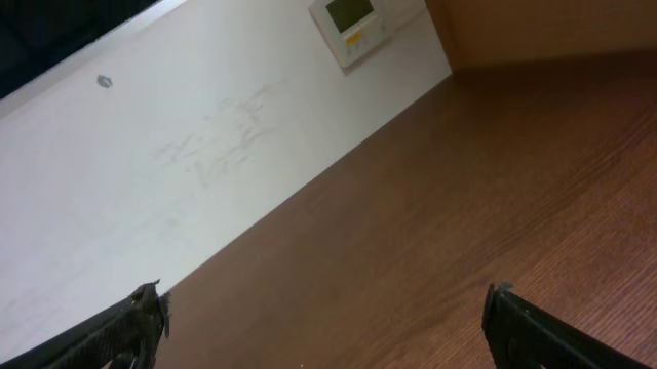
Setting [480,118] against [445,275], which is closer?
[445,275]

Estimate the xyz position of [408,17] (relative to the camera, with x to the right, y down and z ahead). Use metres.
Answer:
(0.161, -0.323, 0.646)

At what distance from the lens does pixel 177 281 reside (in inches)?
23.84

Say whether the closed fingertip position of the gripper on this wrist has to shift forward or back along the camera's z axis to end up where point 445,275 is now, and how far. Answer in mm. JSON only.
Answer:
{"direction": "forward", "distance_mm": 214}

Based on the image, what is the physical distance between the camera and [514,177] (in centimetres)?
36.3

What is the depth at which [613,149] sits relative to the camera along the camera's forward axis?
322 millimetres

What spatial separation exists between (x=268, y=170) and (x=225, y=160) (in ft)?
0.26

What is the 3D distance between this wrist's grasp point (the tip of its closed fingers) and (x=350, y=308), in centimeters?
26.3

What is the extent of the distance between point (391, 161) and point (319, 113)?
0.18 metres

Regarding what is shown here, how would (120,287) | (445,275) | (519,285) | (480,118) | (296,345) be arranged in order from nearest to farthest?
(519,285), (445,275), (296,345), (480,118), (120,287)

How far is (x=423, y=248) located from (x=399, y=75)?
0.43 meters

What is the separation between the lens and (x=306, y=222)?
20.84 inches

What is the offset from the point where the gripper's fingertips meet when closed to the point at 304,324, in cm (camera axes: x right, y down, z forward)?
(-2.2, 11.6, 26.1)

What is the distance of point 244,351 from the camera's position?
1.219ft

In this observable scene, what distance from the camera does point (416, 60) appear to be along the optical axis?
67.5cm

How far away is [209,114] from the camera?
562 millimetres

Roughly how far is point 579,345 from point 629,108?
16.43 inches

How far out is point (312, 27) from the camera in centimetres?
58.8

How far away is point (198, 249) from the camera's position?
0.61 m

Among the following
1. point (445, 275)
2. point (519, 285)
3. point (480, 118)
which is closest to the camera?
point (519, 285)

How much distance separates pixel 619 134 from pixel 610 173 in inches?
2.43

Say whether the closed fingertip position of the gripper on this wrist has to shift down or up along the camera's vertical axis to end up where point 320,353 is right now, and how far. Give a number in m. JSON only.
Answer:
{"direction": "down", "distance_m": 0.125}

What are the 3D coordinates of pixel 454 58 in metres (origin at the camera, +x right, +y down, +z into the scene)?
(0.269, -0.261, 0.694)

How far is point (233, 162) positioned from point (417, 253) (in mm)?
374

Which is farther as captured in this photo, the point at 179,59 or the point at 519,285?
the point at 179,59

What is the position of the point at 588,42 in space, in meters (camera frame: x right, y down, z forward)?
(0.374, -0.201, 0.470)

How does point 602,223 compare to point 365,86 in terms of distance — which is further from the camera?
point 365,86
